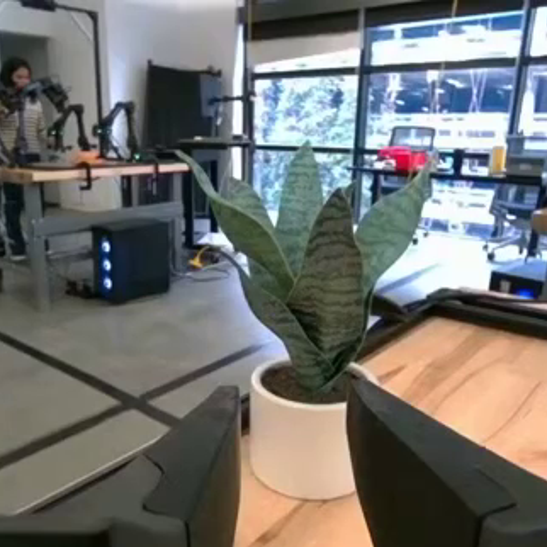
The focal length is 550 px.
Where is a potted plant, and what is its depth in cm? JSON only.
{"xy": [320, 260], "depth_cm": 32.1}
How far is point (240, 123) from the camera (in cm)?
491.3
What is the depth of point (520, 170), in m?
3.784
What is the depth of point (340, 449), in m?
0.391
